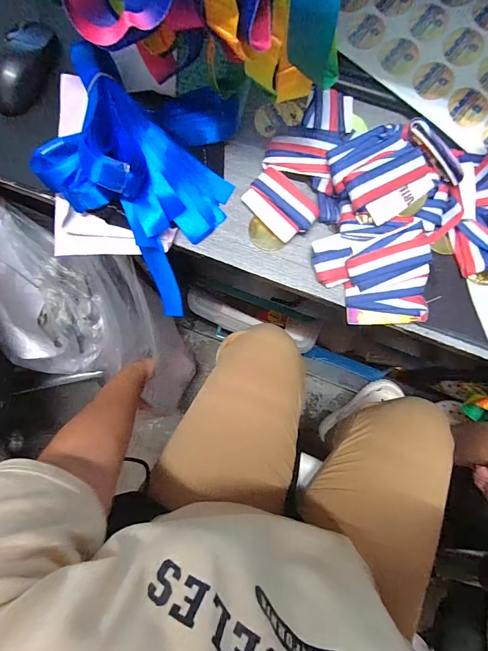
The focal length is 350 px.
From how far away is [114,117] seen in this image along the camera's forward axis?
1.093 ft

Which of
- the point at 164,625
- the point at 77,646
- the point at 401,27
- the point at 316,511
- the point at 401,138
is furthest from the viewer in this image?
the point at 316,511

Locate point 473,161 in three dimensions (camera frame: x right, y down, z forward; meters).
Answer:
(0.241, -0.172, 0.370)

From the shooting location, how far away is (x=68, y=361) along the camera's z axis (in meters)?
0.585

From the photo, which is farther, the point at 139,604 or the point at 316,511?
the point at 316,511

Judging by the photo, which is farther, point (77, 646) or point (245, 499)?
point (245, 499)

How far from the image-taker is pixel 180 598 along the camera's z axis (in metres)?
0.203

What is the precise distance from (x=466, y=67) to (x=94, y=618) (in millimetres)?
563

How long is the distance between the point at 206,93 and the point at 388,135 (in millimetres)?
197

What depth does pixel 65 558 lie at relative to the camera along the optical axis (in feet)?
0.740

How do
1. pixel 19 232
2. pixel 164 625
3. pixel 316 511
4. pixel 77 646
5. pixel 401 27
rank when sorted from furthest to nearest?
pixel 19 232
pixel 316 511
pixel 401 27
pixel 164 625
pixel 77 646

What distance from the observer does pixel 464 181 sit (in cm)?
36.8

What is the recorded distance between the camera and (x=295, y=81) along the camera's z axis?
0.296 metres

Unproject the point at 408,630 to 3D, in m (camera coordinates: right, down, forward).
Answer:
(0.208, 0.386, 0.446)

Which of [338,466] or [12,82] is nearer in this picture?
[12,82]

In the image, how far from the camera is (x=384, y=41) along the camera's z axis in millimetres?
392

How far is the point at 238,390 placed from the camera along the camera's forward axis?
1.756 ft

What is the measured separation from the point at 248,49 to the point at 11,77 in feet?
1.010

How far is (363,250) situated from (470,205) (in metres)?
0.126

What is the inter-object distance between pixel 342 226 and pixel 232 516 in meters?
0.288

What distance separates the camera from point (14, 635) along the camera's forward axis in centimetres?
15.2

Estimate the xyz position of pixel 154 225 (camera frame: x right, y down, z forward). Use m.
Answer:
(-0.089, -0.099, 0.349)

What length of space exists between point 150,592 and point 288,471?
1.157 feet
